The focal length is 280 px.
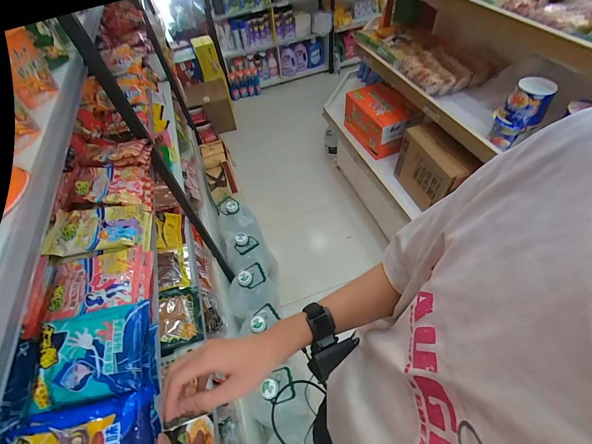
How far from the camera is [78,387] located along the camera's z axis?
1.311 feet

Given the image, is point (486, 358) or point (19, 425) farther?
point (19, 425)

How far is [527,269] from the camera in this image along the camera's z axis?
189 millimetres

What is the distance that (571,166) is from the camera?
197 millimetres

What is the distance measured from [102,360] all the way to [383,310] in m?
0.42

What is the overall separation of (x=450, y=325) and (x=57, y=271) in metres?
0.64

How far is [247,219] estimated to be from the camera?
5.222 feet

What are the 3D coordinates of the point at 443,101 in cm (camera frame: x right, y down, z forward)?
(60.2, -49.2, 115.1)

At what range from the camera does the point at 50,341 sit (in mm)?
427

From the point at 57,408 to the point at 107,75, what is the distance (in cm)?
72.6

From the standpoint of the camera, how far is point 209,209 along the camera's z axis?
1.64m

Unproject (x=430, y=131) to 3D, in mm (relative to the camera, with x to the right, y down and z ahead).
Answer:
(589, -398, 1232)

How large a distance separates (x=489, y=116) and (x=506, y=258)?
1.16 metres

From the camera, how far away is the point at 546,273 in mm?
175

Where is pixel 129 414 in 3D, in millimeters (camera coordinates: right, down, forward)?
(-226, 262, 383)

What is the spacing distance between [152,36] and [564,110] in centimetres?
210.5

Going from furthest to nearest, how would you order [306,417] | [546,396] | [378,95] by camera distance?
[378,95], [306,417], [546,396]

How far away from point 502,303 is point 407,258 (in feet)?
0.62

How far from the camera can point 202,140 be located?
2274 millimetres

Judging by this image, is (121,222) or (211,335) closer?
(121,222)

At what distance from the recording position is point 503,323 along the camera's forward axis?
18.9 cm

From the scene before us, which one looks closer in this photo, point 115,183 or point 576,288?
point 576,288

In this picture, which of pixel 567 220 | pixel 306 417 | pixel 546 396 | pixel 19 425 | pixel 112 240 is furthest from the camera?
pixel 306 417
